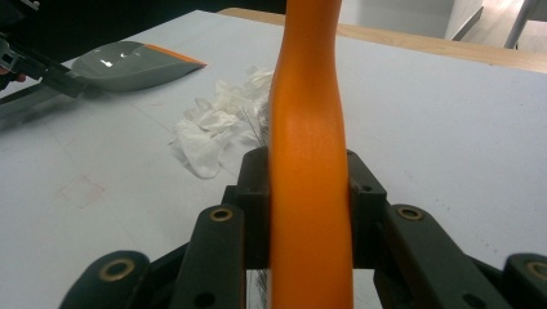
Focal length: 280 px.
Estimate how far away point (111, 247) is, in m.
0.21
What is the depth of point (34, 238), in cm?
22.2
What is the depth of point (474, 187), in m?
0.21
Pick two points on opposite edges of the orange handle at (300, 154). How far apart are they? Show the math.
Physical span: about 2.3 cm
Endpoints: (270, 154), (346, 154)
Apparent span = 346 - 270 = 76 px
